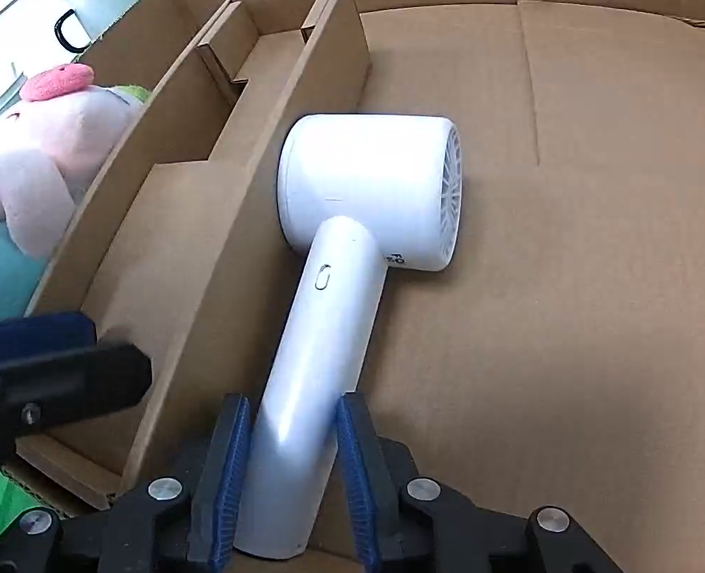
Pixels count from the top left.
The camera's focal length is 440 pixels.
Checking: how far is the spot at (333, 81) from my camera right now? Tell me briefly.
The spot at (333, 81) sits 0.206 meters from the camera.
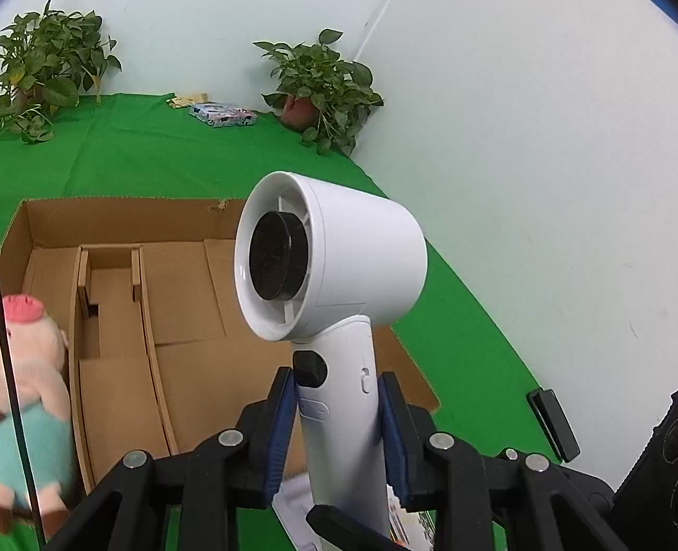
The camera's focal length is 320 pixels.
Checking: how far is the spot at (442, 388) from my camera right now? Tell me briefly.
The spot at (442, 388) sits 0.452 meters from the camera.
